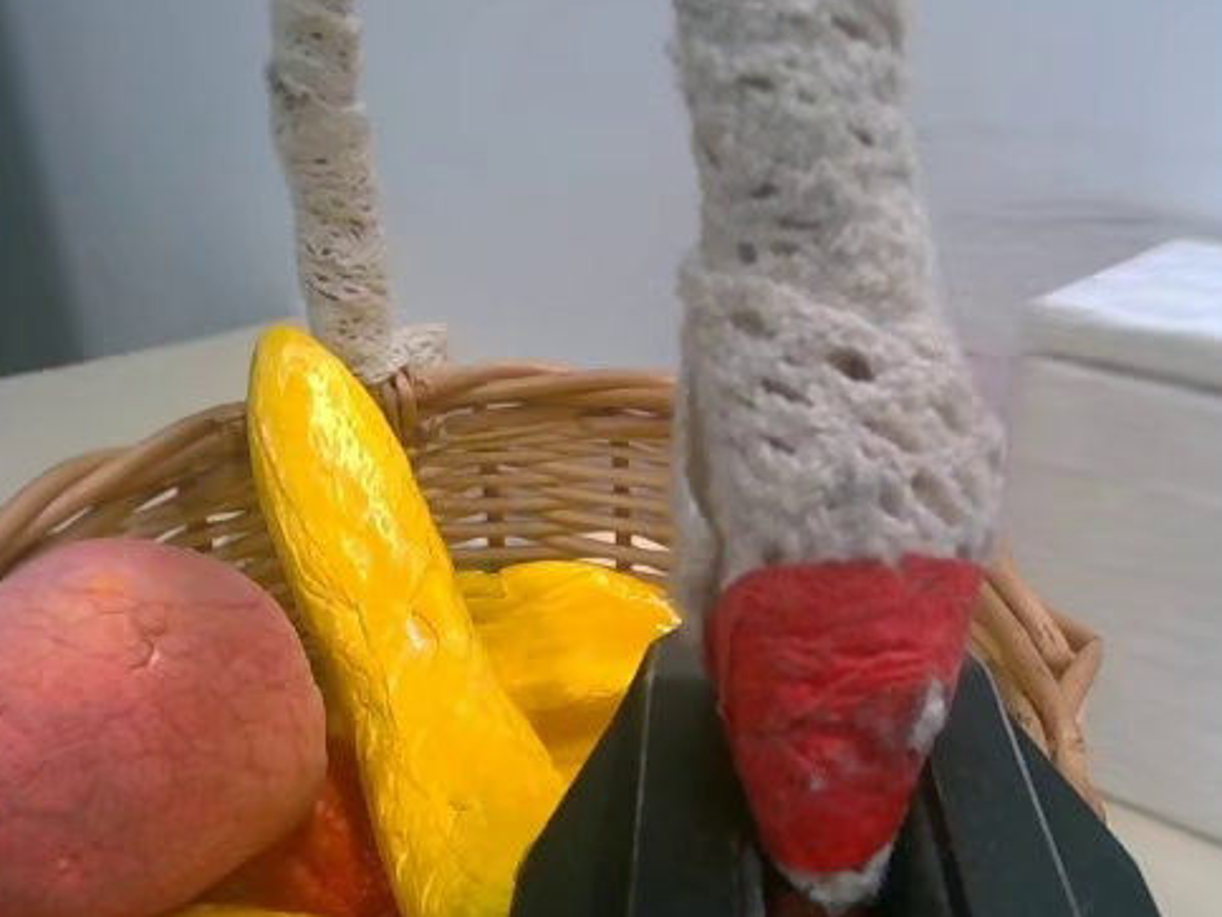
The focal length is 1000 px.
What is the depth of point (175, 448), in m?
0.225
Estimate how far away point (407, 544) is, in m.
0.201
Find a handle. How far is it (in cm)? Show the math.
Pixel: (829, 713)
Edge pixels: (679, 431), (1002, 428)
Size in pixels = sqrt((1002 - 679)**2 + (431 - 428)**2) = 323 px
True size ~ 2.0 cm
Depth = focal length * true size / size in pixels = 1000 * 2.0 / 323 = 6.2 cm
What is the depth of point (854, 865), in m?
0.062
